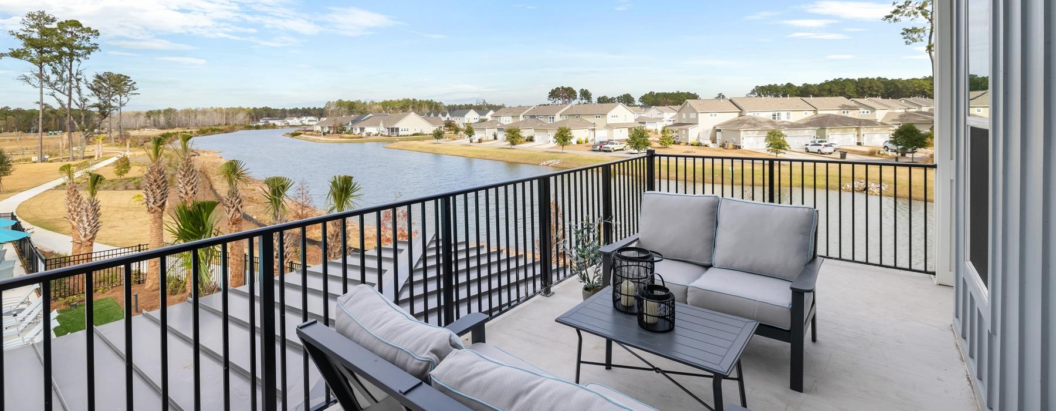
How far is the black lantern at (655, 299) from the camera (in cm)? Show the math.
Opposite edges: (654, 273), (658, 333)
True size ≈ 24.8 cm
Size in pixels = √((658 - 654)² + (333 - 273)²) = 60 px
Focal length ≈ 510 px
Distance = focal length × true size / size in pixels = 510 × 24.8 / 60 = 210.8 cm
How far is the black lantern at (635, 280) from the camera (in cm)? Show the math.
Opposite edges: (635, 246), (635, 314)
True size ≈ 32.1 cm
Size in pixels = 314 - 246 = 68 px
Distance = focal length × true size / size in pixels = 510 × 32.1 / 68 = 240.8 cm
